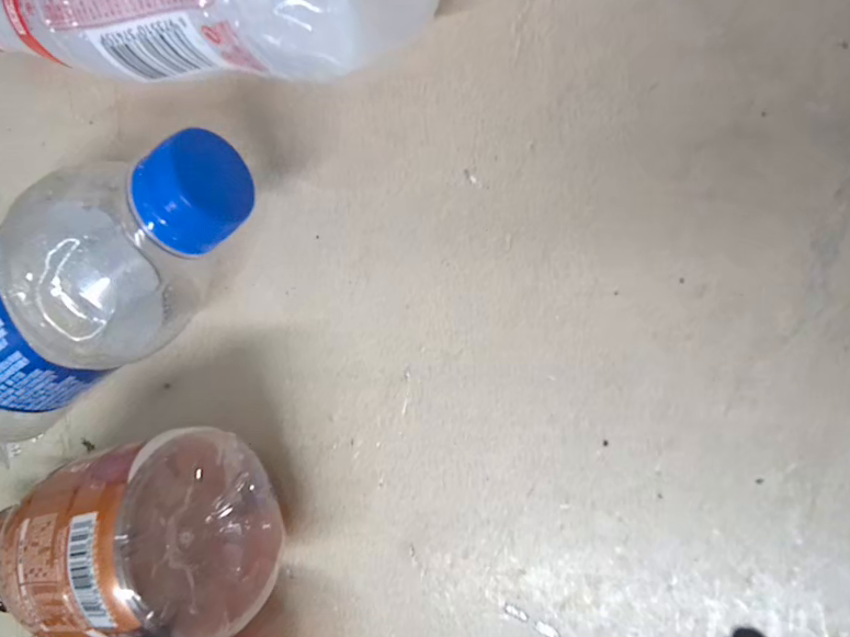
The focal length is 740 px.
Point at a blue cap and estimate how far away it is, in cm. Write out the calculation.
Location: (191, 182)
Opposite edges: (145, 228), (239, 155)
Apparent size = sqrt((239 - 145)**2 + (228 - 155)**2) = 119 px
True size ~ 3.2 cm
Distance = focal length * true size / apparent size = 740 * 3.2 / 119 = 19.9 cm
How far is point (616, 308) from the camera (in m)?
0.188
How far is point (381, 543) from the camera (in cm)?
22.9
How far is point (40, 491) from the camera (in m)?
0.231
